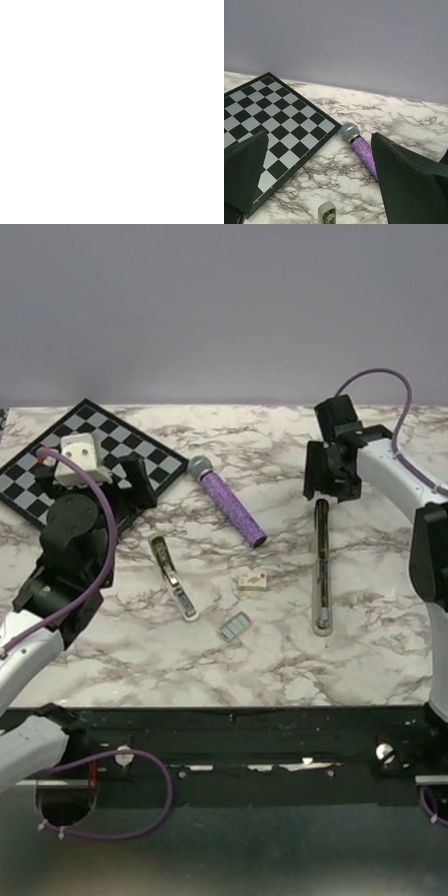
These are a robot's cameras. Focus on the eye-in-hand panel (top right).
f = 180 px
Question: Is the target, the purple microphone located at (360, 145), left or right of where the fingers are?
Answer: right

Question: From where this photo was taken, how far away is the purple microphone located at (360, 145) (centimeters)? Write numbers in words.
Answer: forty-seven centimetres

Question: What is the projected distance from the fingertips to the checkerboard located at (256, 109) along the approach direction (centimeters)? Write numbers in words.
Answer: twenty-five centimetres

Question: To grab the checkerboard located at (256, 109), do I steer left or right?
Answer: left

